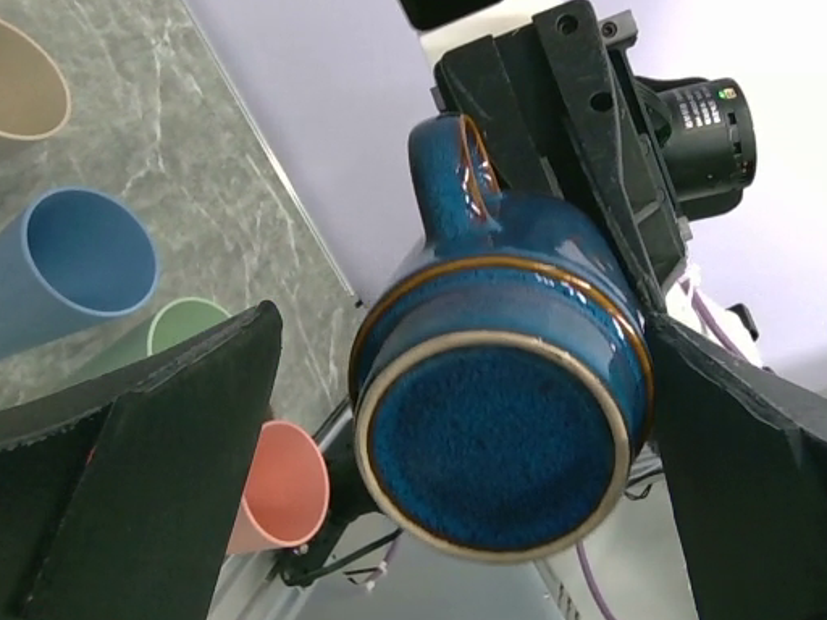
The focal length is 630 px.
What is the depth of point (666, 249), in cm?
21.8
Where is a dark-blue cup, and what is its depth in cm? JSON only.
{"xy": [503, 380], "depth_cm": 10.6}
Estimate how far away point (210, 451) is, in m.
0.114
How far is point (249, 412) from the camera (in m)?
0.132
